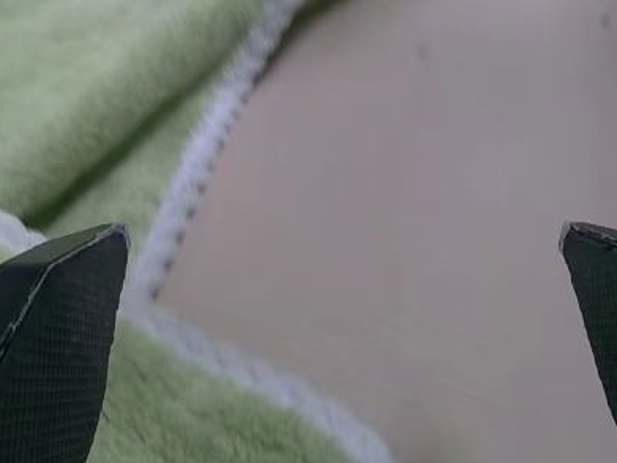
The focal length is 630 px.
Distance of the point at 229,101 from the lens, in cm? Estimated at 20.4 cm.
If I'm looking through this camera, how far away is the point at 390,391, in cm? It's roughly 13.5 cm from the lens.
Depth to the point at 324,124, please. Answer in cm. About 19.2 cm.
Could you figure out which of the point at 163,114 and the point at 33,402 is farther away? The point at 163,114 is the more distant one.
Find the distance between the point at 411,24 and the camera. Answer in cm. That's 21.4 cm.
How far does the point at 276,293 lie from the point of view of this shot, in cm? Maybe 15.6 cm.
